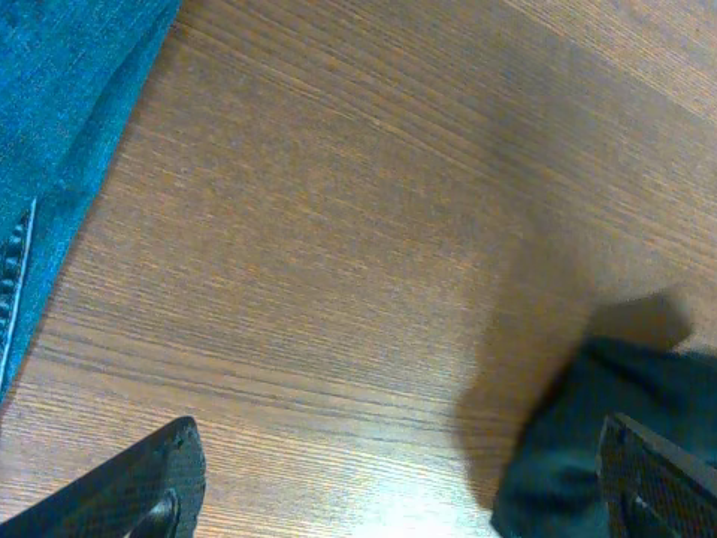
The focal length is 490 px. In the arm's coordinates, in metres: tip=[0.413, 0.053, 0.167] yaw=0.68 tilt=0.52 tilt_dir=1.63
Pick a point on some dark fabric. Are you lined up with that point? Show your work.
Dark fabric: pixel (36, 62)
Where the gripper would land: (299, 318)
Error right in the picture ~ -0.108 m
Error up in the picture ~ 0.110 m
Picture right, in the arm's axes = (cos(yaw), sin(yaw)) = (cos(0.68), sin(0.68)) = (0.778, 0.629)
Picture up, in the arm's axes = (-sin(yaw), cos(yaw)) = (-0.629, 0.778)
Move = error right * picture right + error up * picture up = -0.108 * (0.778, 0.629) + 0.110 * (-0.629, 0.778) = (-0.153, 0.018) m
Goal = tip + move = (0.413, 0.053) + (-0.153, 0.018) = (0.260, 0.071) m
Distance to move = sqrt((-0.153)**2 + 0.018**2) = 0.154 m
Lined up (within 0.02 m)? 0.154 >= 0.02, so no
